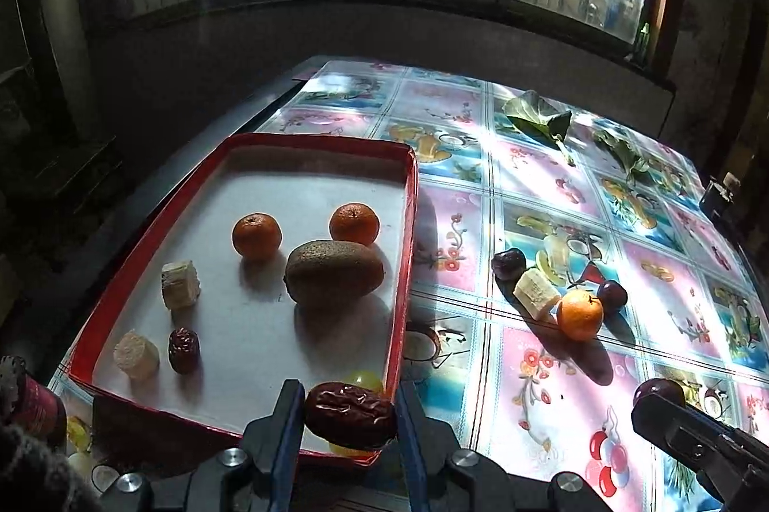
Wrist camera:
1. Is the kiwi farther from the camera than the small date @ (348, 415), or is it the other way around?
kiwi
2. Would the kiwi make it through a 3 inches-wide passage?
yes
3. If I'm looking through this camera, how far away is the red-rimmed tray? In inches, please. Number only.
9
